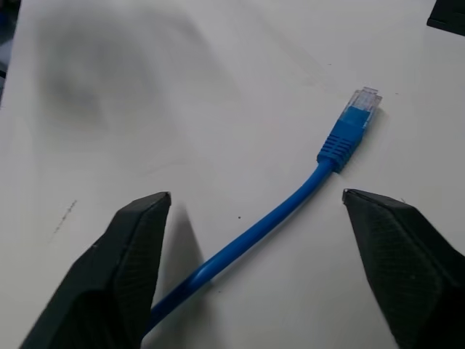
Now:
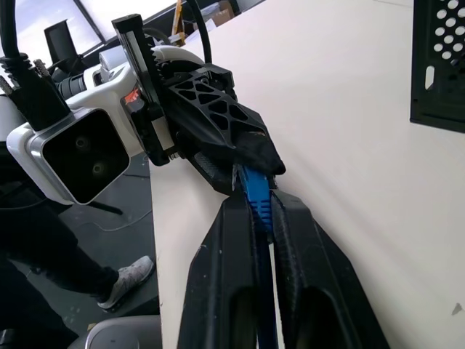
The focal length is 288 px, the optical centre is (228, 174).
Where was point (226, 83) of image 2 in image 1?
out of view
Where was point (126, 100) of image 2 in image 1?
out of view
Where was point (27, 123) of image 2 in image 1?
out of view
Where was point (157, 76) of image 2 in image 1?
out of view
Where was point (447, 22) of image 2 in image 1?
out of view
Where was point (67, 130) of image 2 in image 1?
out of view
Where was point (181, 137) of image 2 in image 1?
out of view
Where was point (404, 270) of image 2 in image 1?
hidden
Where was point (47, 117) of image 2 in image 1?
out of view
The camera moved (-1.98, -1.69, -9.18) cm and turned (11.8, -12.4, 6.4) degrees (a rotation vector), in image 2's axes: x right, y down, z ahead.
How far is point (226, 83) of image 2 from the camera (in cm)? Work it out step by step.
Match in image 1: out of view, so can't triangulate
Estimated depth ≈ 15.3 cm
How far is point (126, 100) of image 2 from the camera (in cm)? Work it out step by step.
Match in image 1: out of view, so can't triangulate
Estimated depth ≈ 14.7 cm
